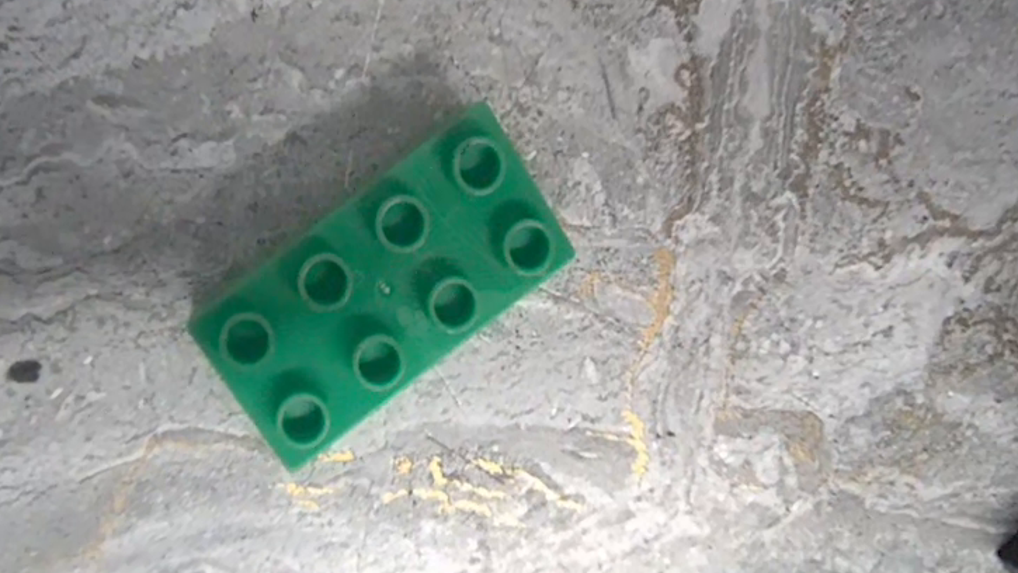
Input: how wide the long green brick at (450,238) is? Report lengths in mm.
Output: About 31 mm.
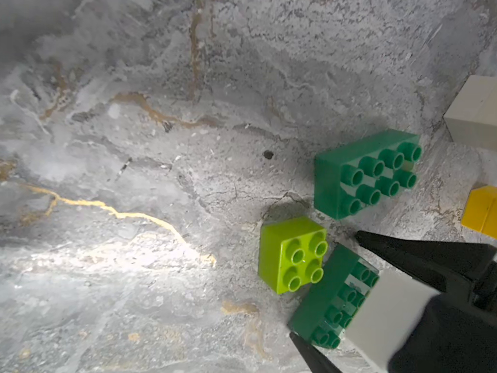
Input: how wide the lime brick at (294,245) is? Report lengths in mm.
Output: About 37 mm.
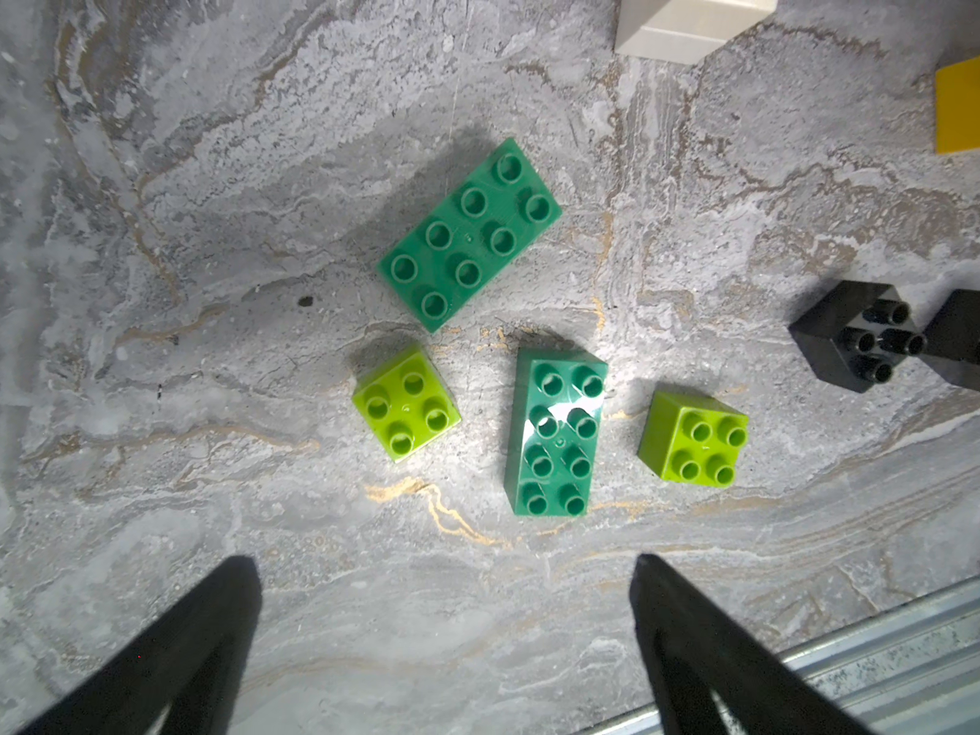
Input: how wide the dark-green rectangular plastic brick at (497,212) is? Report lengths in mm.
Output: About 30 mm.
